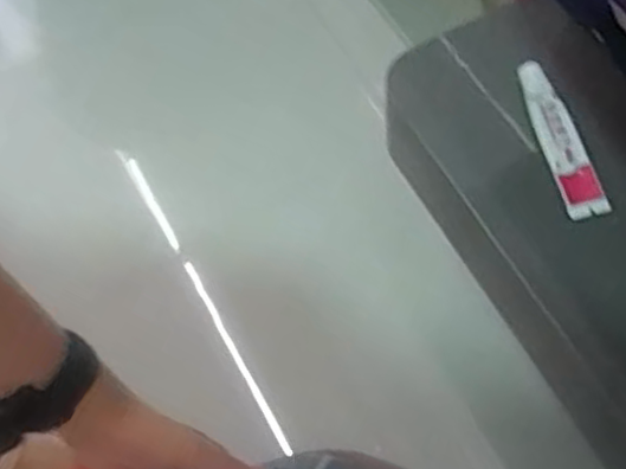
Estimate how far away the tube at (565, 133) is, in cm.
56.8
